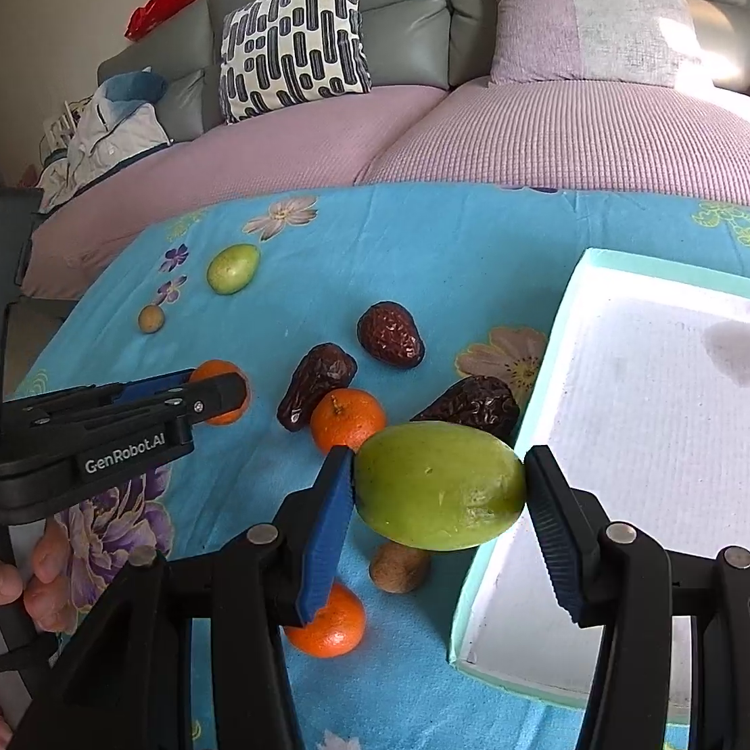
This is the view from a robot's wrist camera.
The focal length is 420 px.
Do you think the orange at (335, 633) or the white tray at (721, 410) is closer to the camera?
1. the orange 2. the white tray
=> 1
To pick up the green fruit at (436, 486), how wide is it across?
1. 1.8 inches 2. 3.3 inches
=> 1
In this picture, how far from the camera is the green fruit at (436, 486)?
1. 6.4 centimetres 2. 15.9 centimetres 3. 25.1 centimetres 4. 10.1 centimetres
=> 4
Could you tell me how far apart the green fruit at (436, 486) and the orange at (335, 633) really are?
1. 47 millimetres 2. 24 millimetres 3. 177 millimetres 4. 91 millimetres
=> 4
